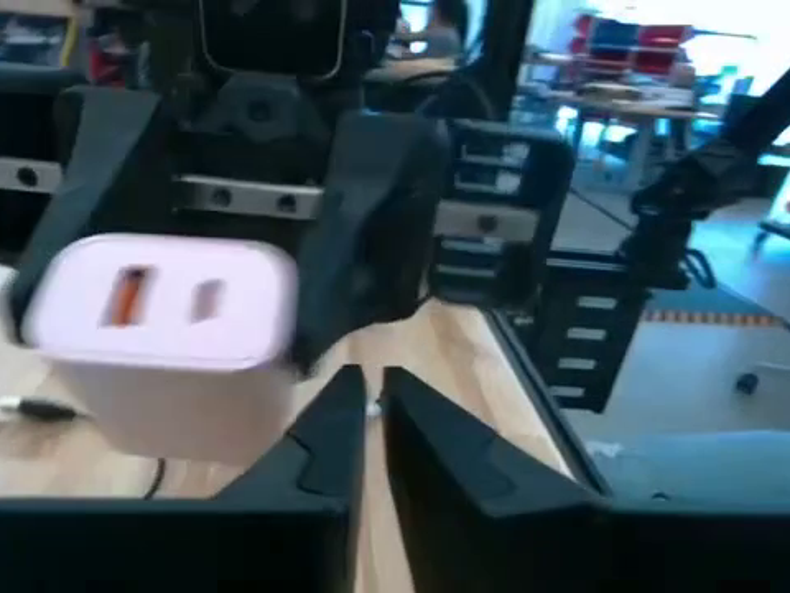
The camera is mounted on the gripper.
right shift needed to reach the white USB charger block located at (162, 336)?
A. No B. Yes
A
